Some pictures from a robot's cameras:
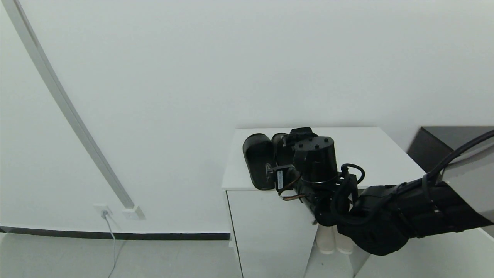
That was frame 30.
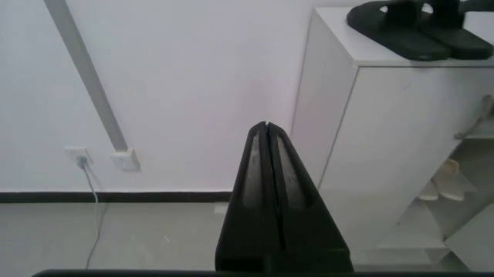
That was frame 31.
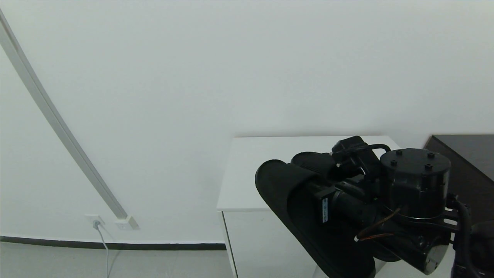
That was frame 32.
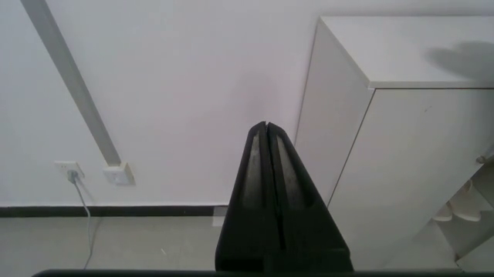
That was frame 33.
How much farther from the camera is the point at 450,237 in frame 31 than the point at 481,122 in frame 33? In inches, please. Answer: 16.4 inches
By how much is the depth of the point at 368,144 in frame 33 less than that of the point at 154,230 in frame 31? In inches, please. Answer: 23.6 inches
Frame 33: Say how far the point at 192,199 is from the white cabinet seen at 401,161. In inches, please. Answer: 28.9 inches
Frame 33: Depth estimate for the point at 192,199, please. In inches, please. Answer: 37.7 inches
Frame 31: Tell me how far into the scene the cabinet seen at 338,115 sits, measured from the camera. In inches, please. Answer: 17.1 inches
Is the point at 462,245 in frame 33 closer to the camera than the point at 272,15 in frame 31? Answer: Nope
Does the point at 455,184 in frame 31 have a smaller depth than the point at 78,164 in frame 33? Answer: Yep
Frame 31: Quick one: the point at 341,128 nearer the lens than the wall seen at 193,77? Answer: Yep
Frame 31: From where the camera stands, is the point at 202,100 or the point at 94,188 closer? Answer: The point at 202,100
